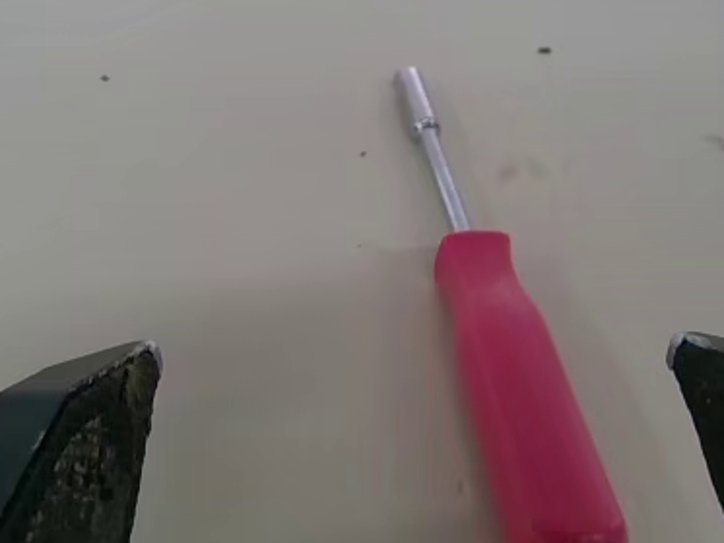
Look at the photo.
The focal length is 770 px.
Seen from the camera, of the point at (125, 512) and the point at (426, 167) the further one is the point at (426, 167).
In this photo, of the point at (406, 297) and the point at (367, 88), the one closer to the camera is the point at (406, 297).
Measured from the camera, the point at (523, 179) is 21.2 cm away.
